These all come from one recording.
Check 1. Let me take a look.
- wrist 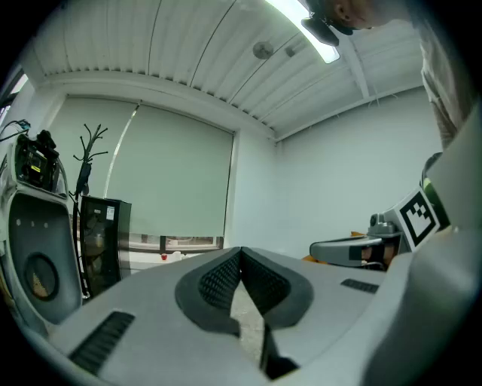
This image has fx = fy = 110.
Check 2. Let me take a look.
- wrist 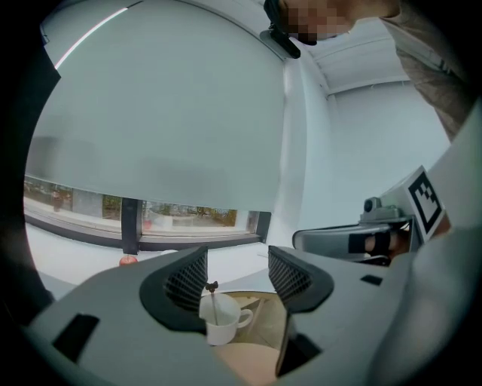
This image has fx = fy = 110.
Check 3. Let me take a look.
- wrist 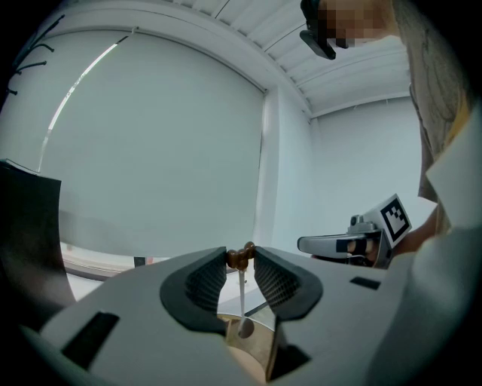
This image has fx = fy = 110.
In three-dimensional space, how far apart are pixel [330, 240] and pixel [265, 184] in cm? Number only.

90

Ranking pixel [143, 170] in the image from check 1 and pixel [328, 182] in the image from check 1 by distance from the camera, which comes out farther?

pixel [328, 182] in the image from check 1

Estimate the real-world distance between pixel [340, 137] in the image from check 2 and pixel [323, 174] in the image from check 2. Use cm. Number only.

93

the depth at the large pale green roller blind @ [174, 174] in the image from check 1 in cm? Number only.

142

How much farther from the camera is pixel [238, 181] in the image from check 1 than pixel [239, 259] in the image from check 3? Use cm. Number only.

164

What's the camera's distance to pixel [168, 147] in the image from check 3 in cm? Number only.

60

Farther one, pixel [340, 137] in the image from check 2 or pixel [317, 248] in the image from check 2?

pixel [340, 137] in the image from check 2

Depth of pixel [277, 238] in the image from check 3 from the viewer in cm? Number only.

92

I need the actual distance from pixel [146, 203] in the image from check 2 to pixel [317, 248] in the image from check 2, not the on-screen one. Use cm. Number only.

78

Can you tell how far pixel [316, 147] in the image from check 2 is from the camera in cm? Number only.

85

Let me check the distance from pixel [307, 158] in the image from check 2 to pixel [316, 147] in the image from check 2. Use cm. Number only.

27

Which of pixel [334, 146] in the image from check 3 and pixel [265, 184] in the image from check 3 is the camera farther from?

pixel [334, 146] in the image from check 3

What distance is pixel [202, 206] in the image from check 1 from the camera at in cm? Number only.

160

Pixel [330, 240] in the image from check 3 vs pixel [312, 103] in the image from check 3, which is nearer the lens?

pixel [330, 240] in the image from check 3

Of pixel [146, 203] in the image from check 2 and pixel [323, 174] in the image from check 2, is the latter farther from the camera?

Yes.

